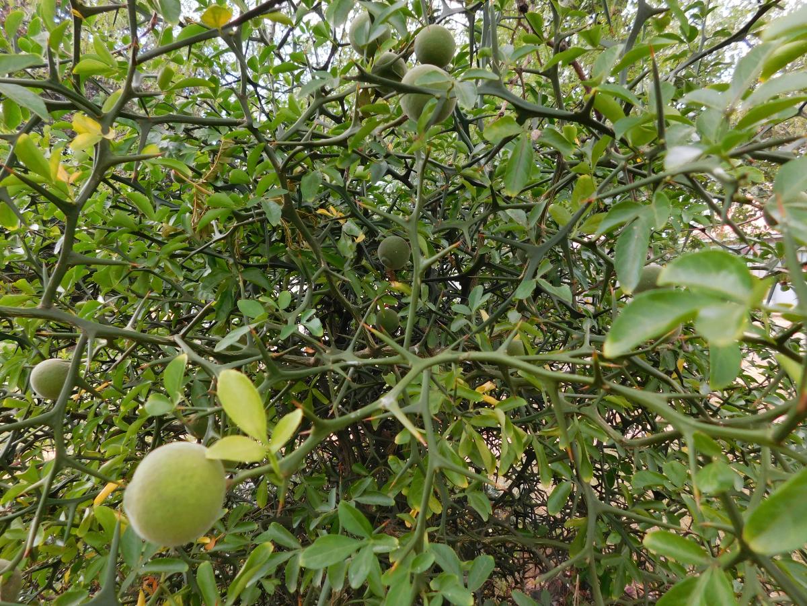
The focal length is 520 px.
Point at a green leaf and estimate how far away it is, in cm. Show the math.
Pixel: (649, 318)
Edge pixels: (602, 347), (695, 294)
Span in pixels = √((695 − 602)² + (347 − 294)²) = 107 px
True span ≈ 3.2 cm
Depth = focal length × true span ÷ span in pixels = 520 × 3.2 ÷ 107 = 15.6 cm
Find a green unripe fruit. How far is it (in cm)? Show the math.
Pixel: (175, 494)
Edge pixels: (141, 537), (205, 449)
Span in pixels = √((205 − 141)² + (537 − 449)²) = 109 px
True span ≈ 4.5 cm
Depth = focal length × true span ÷ span in pixels = 520 × 4.5 ÷ 109 = 21.5 cm
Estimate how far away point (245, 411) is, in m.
0.185
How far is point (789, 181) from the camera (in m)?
0.185
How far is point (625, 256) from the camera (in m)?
0.234
